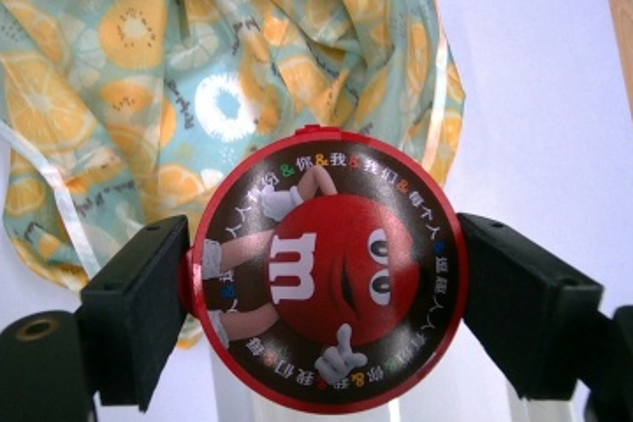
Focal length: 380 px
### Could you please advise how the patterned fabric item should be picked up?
Gently pinch a fold and lift.

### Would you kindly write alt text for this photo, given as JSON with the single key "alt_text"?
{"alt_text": "A round red container with a cartoon candy character held between two black gripper fingers, with a fruit-patterned cloth behind it."}

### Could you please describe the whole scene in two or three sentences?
Two black gripper fingers are on either side of a round container with a red rim, decorated with a red cartoon character marked with a white letter m and a ring of Chinese text. Behind it, a light blue fabric item with an orange citrus print lies on a pale surface.

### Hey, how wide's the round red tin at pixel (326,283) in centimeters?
About 6.3 cm.

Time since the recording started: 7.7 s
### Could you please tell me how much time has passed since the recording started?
7.7 s

